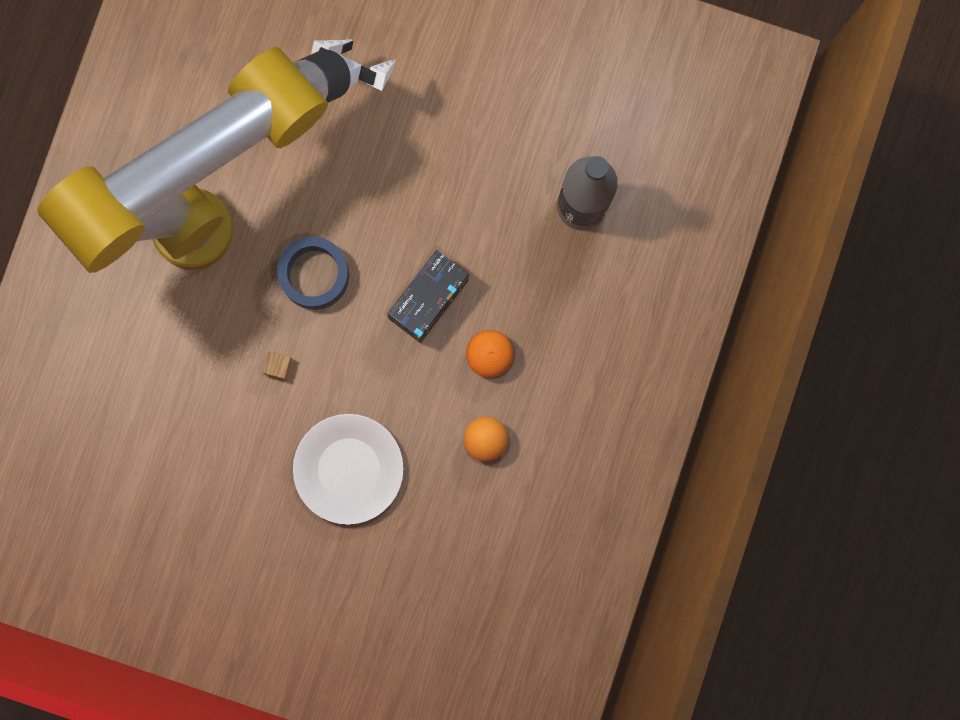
pixel [859, 22] camera depth:
247cm
distance from camera to the ball seen at [485, 438]:
257cm
the block seen at [277, 365] distance to camera:
261cm
pixel [762, 505] z-depth:
337cm
distance camera to the plate seen at [348, 469]:
263cm
the bottle seen at [586, 192] depth (from camera):
244cm
pixel [145, 184] depth (from camera):
222cm
